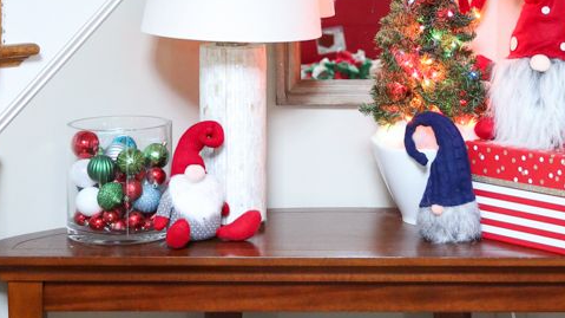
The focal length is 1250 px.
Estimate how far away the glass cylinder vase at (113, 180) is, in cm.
240.2
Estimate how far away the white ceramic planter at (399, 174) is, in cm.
253.9
